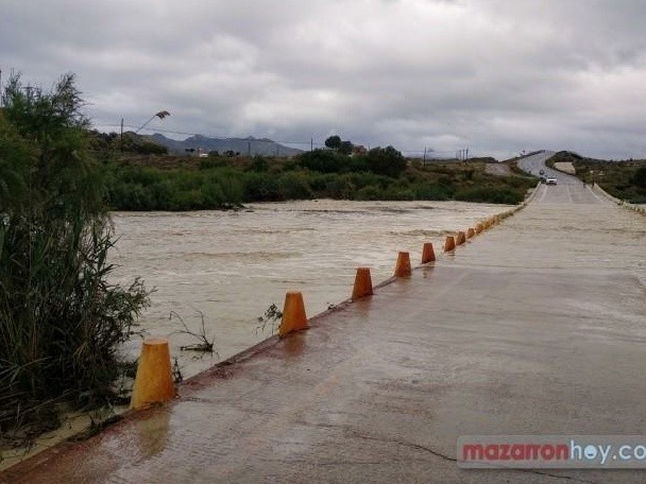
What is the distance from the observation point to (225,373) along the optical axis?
5.86 metres

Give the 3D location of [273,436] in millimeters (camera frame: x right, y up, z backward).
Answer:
(-312, -1230, -4483)

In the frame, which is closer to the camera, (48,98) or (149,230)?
(48,98)

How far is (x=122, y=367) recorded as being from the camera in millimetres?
6239

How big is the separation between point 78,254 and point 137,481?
8.32 ft

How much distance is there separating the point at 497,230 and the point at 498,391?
69.9ft

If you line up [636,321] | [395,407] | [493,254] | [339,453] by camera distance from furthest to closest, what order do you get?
1. [493,254]
2. [636,321]
3. [395,407]
4. [339,453]

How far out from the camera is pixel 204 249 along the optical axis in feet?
61.1

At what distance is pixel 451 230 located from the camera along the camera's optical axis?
97.3 feet

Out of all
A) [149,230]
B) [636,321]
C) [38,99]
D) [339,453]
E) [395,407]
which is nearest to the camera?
[339,453]

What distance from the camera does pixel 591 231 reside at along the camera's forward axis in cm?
2685

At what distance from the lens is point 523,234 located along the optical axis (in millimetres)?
24644

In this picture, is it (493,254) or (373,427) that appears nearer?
(373,427)

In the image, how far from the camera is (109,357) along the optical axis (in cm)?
616

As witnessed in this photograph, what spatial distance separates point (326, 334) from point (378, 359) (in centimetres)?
103

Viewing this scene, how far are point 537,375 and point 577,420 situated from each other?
1.12 m

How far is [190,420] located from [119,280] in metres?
8.23

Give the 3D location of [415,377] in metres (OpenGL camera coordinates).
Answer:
(0.76, -1.10, -5.82)

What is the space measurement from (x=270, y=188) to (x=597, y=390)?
4575 cm

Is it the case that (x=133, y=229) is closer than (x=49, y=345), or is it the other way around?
(x=49, y=345)

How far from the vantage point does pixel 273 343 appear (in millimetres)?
6906

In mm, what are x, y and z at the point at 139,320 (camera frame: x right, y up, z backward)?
(-2311, -985, -8924)

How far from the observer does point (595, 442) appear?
4.47m
